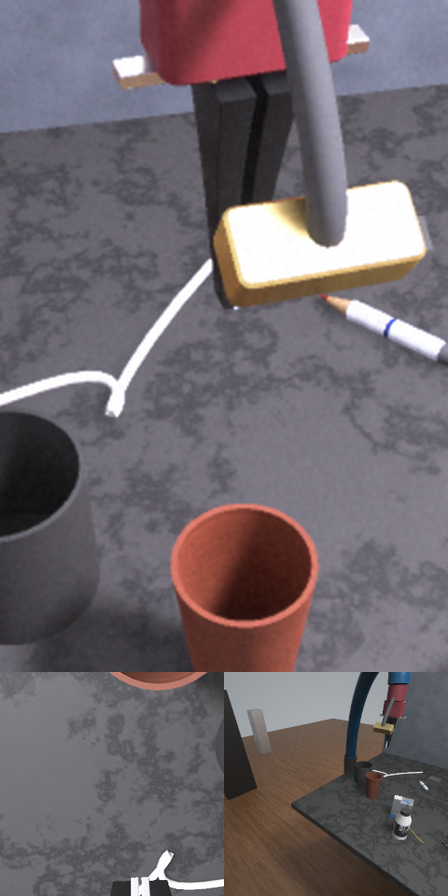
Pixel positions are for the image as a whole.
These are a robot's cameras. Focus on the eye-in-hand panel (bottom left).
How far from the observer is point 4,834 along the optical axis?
368 millimetres

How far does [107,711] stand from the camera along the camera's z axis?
0.316m

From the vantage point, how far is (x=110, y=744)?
1.078ft

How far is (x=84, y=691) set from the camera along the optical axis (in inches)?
12.21

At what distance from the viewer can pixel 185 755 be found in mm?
332

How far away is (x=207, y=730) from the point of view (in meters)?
0.322
